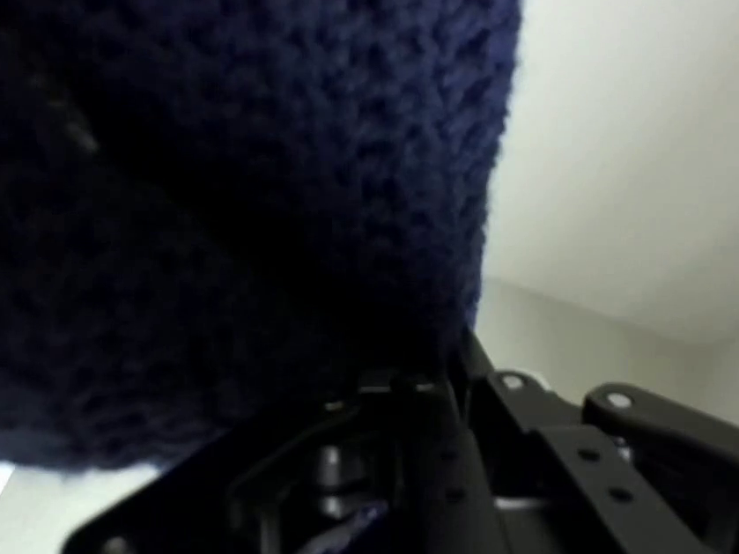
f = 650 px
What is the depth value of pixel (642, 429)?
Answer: Around 11.7 cm.
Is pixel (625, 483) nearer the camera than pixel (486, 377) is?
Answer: Yes.
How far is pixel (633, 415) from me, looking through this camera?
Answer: I'd say 12.0 cm.
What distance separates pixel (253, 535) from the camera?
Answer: I'd say 9.9 cm.
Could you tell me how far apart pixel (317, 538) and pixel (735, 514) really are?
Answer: Approximately 6.8 cm.
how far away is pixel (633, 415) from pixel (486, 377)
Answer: Close to 2.7 cm.
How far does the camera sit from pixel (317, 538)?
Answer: It's about 11.7 cm away.
